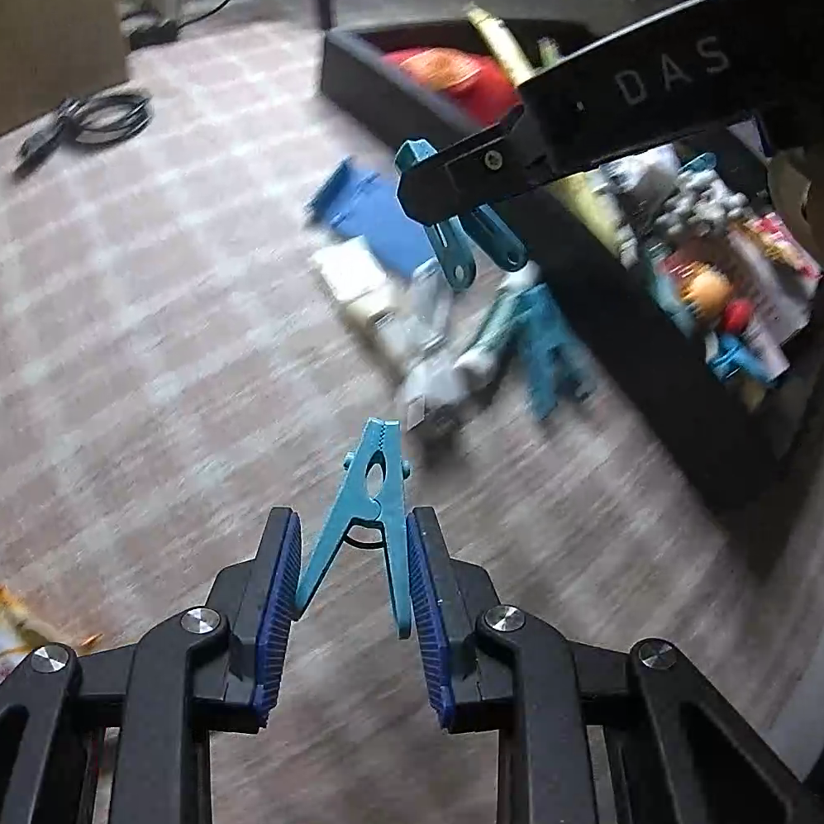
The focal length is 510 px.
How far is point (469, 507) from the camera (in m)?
0.193
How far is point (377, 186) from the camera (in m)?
0.246
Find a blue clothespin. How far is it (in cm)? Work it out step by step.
Position in the image: (557, 360)
Opposite edges: (536, 286), (562, 389)
Size in the image = √((562 − 536)² + (389 − 286)²) = 106 px
Real size ≈ 5.0 cm
Distance from the camera = focal length × real size / size in the image = 510 × 5.0 / 106 = 24.1 cm
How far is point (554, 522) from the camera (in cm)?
19.5
